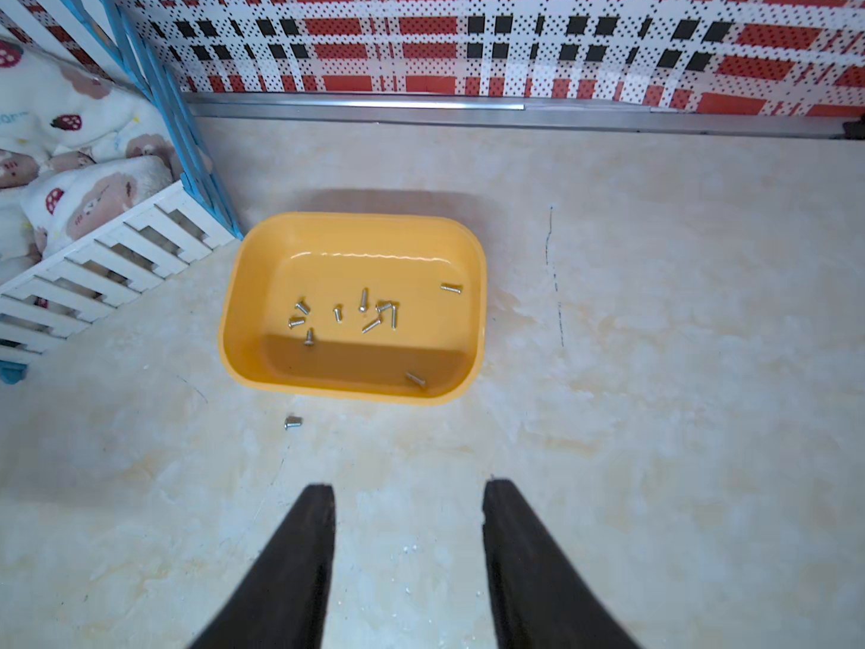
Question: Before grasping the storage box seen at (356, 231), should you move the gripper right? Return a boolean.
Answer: False

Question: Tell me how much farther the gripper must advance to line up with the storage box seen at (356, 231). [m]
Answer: Approximately 0.332m.

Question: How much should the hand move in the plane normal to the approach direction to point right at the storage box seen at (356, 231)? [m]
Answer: 0.050m to the left / 0.049m down.

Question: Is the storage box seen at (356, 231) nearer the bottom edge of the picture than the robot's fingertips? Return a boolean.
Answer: False.

